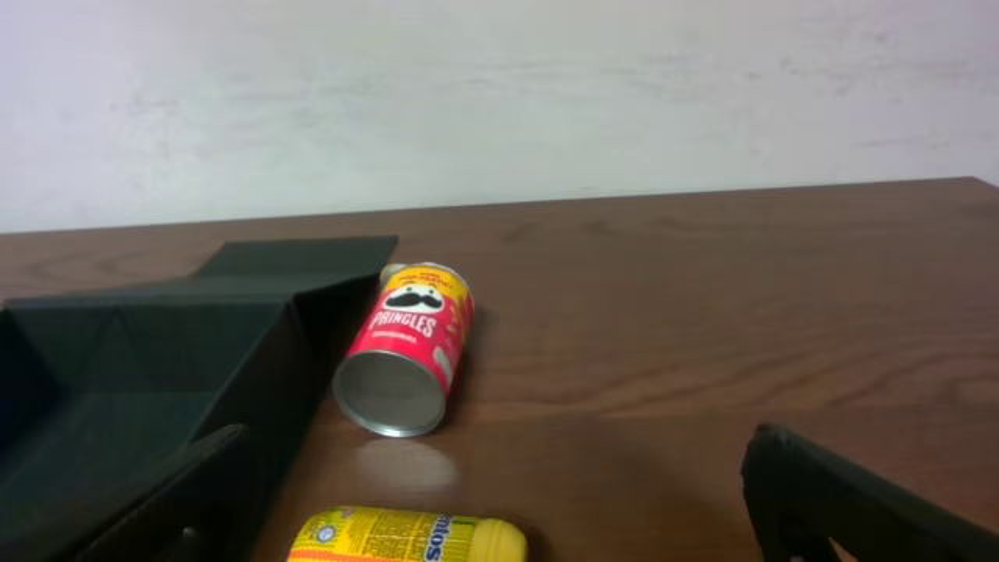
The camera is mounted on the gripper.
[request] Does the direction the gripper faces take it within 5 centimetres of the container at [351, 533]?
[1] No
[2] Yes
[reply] [1] No
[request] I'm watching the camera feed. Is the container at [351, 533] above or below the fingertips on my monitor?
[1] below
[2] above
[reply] [1] below
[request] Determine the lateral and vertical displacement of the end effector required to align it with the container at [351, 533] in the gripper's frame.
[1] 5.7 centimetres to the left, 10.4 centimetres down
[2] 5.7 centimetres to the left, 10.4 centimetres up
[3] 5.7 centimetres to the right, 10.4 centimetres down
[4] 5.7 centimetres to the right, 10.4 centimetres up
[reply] [1] 5.7 centimetres to the left, 10.4 centimetres down
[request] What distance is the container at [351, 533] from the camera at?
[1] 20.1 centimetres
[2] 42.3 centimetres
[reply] [1] 20.1 centimetres
